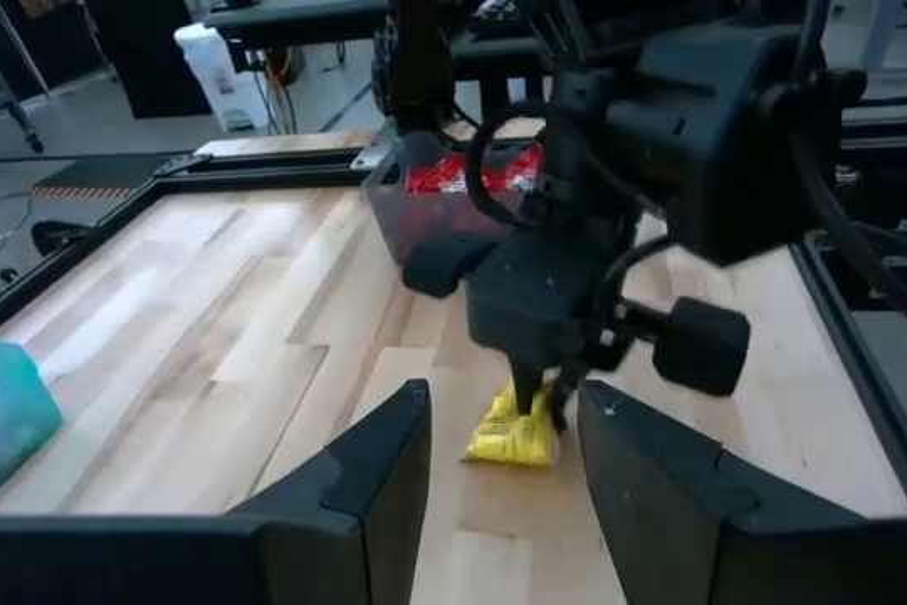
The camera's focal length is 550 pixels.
What is the depth gap between the gripper fingertips and the yellow candy packet, along the approach direction only?
Around 18.3 centimeters
Which direction and how far sideways to align the fingertips with the yellow candy packet?
2.3 centimeters to the right
camera image wise should i go up or down to be aiming at the yellow candy packet
Down
